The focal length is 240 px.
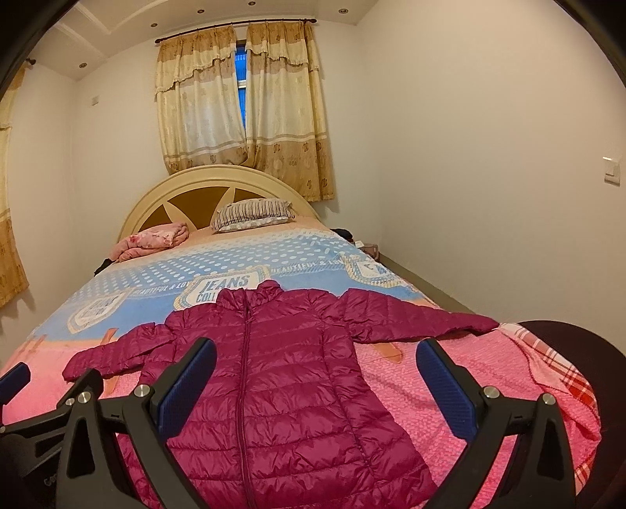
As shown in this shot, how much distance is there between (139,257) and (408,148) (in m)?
2.014

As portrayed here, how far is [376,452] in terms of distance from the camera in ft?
0.771

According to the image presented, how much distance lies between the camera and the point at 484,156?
0.929m

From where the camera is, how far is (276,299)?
643mm

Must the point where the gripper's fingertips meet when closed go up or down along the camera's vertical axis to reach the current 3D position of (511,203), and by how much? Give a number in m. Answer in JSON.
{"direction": "up", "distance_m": 0.362}

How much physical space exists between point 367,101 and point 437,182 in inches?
42.67

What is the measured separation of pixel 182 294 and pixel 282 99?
1750 mm

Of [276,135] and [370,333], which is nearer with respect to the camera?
[370,333]

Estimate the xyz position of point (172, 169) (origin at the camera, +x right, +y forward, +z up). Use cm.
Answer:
(-119.9, 165.5, 84.1)

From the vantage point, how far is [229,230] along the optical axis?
1602 mm

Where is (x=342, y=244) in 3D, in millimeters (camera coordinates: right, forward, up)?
(129, 1135, 122)

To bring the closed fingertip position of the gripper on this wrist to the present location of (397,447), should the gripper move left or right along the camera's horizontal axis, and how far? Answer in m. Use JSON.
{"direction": "right", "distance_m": 0.102}

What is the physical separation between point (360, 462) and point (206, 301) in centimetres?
64.5

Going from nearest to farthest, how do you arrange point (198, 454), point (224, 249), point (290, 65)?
point (198, 454), point (224, 249), point (290, 65)

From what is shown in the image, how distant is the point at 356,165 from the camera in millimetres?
1986

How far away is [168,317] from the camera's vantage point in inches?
22.59

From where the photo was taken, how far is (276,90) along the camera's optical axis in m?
1.609

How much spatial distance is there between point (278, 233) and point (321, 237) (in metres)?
0.322

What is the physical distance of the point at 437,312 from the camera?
0.528 metres

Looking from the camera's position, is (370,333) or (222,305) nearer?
(370,333)

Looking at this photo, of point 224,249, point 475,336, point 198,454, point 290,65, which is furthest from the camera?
point 290,65

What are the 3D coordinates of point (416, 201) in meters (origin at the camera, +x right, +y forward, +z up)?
(0.725, 1.601, 0.498)

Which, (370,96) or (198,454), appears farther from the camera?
(370,96)

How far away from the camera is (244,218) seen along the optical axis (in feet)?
5.407

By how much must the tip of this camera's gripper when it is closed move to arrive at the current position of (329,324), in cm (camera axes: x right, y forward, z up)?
(2.9, 38.6, -8.0)

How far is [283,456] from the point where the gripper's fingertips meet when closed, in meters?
0.229

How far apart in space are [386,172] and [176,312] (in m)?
1.850
